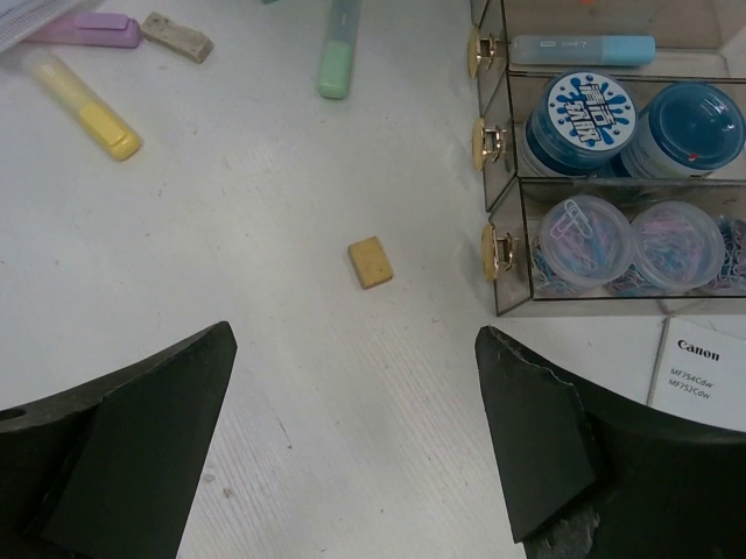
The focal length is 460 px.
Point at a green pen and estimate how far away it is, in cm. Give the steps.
Position in the image: (339, 52)
Edges: (324, 46), (355, 51)
Span in pixels = sqrt((355 - 324)**2 + (51 - 46)**2) = 31 px
True span ~ 2.5 cm
Depth = focal length * true span / span in pixels = 460 * 2.5 / 31 = 37.1 cm
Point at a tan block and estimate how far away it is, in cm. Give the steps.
Position in the image: (371, 262)
Edges: (361, 239), (379, 285)
Span in pixels = sqrt((379 - 361)**2 + (285 - 239)**2) = 49 px
True span ~ 3.6 cm
Depth = focal length * true span / span in pixels = 460 * 3.6 / 49 = 33.8 cm
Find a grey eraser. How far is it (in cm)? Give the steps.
Position in the image: (178, 39)
Edges: (144, 21), (210, 53)
Span in pixels = sqrt((210 - 144)**2 + (53 - 21)**2) = 73 px
True span ~ 5.9 cm
Depth = focal length * true span / span in pixels = 460 * 5.9 / 73 = 37.2 cm
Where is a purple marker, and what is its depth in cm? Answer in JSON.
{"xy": [82, 28], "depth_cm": 35.7}
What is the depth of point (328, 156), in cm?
35.6
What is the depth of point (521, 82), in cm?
32.2
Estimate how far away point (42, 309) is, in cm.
31.6
